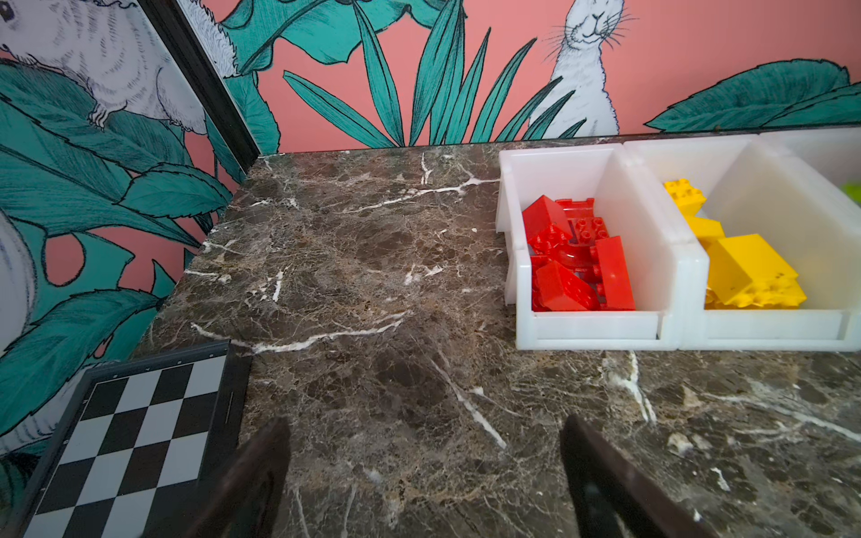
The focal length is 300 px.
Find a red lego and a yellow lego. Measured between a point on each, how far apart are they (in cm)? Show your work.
Red lego: pixel (545, 223), depth ≈ 29.3 cm
Yellow lego: pixel (689, 198), depth ≈ 29.8 cm
Offset in the image plane ≈ 14.6 cm
Depth offset = 29.8 − 29.3 = 0.5 cm
Straight-line distance = √(offset in the image plane² + depth offset²) = √(14.6² + 0.5²) = 14.6 cm
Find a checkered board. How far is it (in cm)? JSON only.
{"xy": [150, 430], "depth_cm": 22.5}
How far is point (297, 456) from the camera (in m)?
0.238
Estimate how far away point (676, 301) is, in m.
0.220
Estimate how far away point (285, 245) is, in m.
0.379
